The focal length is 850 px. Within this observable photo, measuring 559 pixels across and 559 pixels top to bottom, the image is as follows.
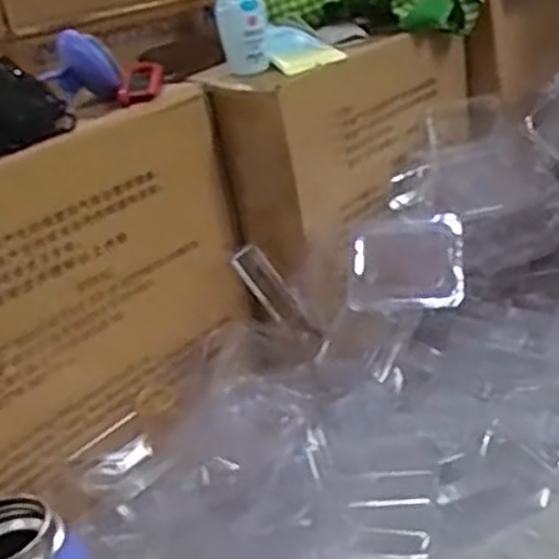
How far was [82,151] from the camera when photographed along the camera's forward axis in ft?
1.99

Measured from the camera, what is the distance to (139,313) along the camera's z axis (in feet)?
2.18

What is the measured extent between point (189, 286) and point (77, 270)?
0.10 meters

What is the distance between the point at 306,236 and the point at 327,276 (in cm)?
3.9

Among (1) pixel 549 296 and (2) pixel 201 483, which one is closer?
(2) pixel 201 483

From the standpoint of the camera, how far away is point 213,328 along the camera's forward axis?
0.71m

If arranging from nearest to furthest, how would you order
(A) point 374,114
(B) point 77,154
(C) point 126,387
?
1. (B) point 77,154
2. (C) point 126,387
3. (A) point 374,114

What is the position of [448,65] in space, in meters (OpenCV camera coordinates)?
(0.165, -0.209, 0.806)

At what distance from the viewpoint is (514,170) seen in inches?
28.13

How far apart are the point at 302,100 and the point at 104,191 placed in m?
0.17

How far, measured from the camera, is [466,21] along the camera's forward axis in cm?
76.0

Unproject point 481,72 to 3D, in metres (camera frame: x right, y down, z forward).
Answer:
(0.203, -0.209, 0.830)

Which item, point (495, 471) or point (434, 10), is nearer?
point (495, 471)

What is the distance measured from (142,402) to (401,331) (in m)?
0.21

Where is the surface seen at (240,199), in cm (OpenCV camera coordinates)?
(-3.3, -6.8, 71.6)

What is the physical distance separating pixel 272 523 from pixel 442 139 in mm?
420

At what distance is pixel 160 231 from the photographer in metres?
0.67

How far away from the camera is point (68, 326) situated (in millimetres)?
620

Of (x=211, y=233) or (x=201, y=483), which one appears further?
(x=211, y=233)

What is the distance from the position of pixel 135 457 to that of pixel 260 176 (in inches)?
9.41

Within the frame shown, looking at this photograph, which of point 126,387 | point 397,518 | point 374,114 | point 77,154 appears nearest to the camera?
point 397,518

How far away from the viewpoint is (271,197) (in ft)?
2.29

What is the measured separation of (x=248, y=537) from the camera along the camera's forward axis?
22.02 inches
